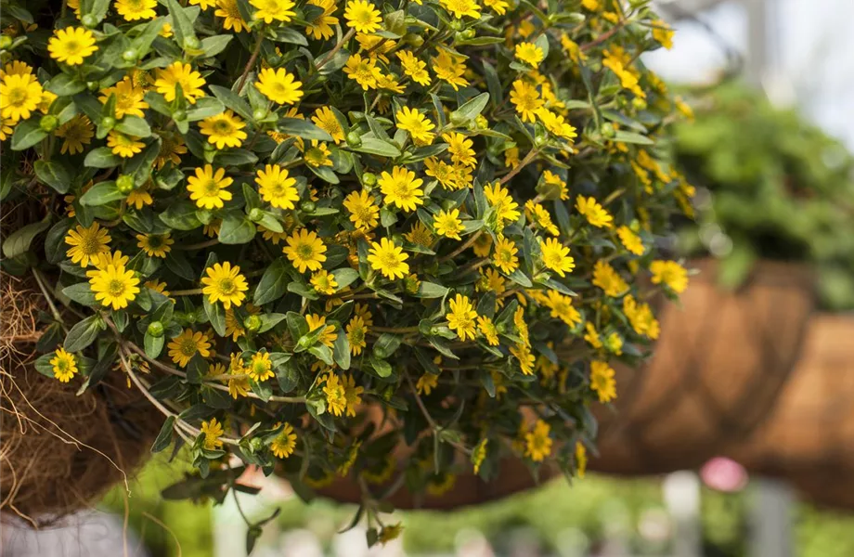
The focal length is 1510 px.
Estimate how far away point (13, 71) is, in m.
0.616
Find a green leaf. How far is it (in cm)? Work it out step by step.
Pixel: (303, 129)
Opposite edges: (278, 123), (331, 137)
Size in pixels = sqrt((331 - 278)^2 + (137 - 123)^2) = 55 px
Real size ≈ 2.3 cm
Depth = focal length * real size / size in pixels = 1510 * 2.3 / 55 = 63.1 cm
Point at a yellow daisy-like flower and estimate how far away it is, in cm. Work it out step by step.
Pixel: (179, 79)
Opposite edges: (156, 77), (203, 85)
Size in pixels = sqrt((203 - 156)^2 + (85 - 77)^2) = 48 px
Real size ≈ 1.9 cm
Depth = focal length * real size / size in pixels = 1510 * 1.9 / 48 = 59.8 cm
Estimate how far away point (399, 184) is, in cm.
64.0
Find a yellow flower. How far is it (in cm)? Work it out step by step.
Pixel: (114, 286)
Opposite edges: (89, 281), (138, 291)
Size in pixels = sqrt((138 - 89)^2 + (291 - 281)^2) = 50 px
Real size ≈ 2.1 cm
Depth = focal length * real size / size in pixels = 1510 * 2.1 / 50 = 63.4 cm
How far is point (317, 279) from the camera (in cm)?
63.9
